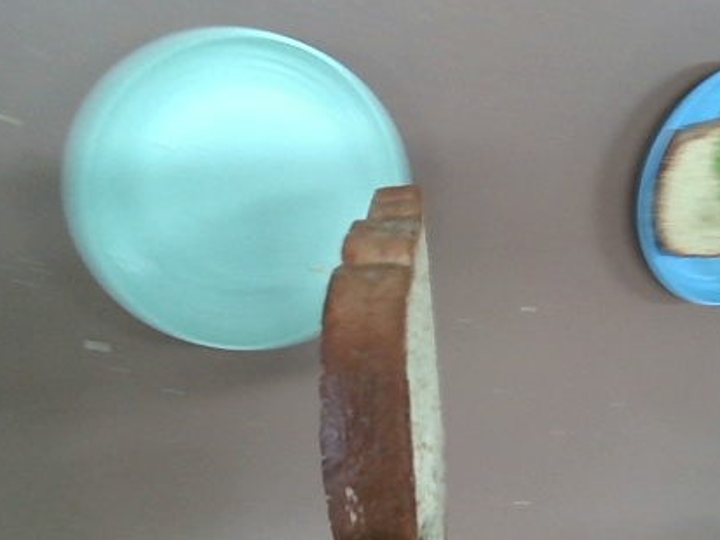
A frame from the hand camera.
Along the viewing direction, how far away is the spot at (84, 171)? Use a full sentence.
Measured from the camera, the spot at (84, 171) is 0.423 m away.
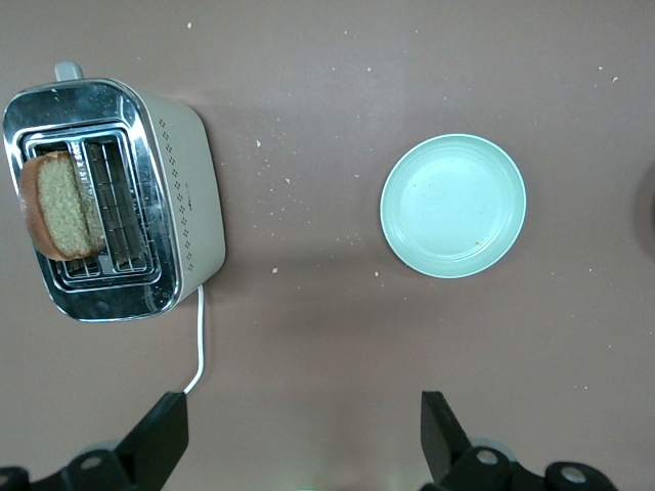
Along the viewing direction, how far away is the spot at (235, 130)? Use a full sentence.
Measured from the camera, the spot at (235, 130) is 0.552 m away.
